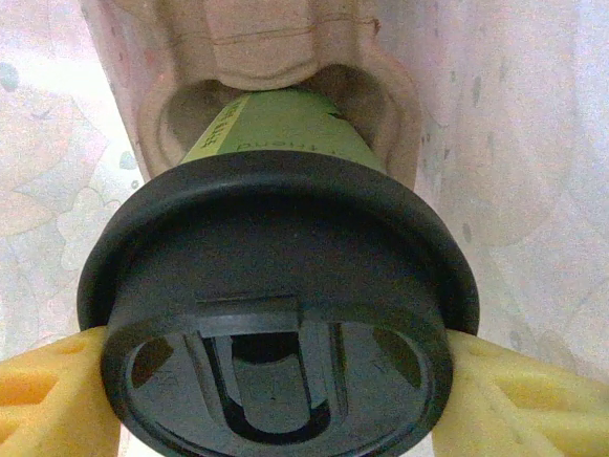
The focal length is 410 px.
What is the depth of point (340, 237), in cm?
7.0
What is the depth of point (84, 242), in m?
0.135
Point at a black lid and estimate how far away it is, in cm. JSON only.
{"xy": [277, 291], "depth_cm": 6.1}
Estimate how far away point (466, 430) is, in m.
0.073
